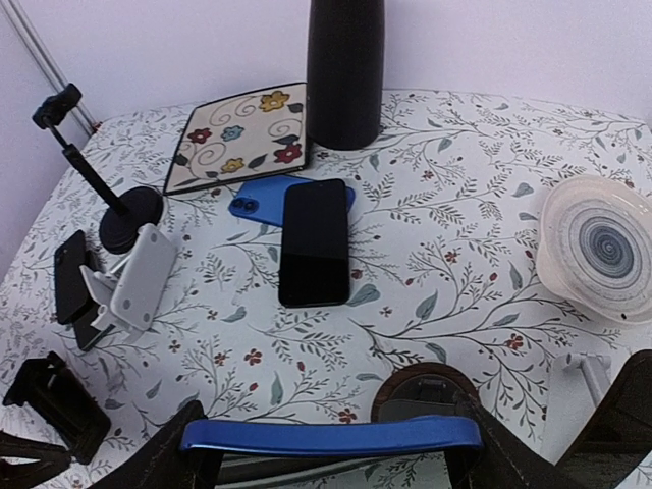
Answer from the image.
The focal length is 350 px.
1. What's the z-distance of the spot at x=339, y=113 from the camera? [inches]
Roughly 15.2 in
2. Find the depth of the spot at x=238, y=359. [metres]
Roughly 0.314 m
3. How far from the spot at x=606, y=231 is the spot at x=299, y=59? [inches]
Roughly 19.3 in
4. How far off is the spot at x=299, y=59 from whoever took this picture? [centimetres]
Roughly 49.6 cm
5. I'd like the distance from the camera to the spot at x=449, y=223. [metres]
Roughly 0.354 m
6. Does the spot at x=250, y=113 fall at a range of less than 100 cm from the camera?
Yes
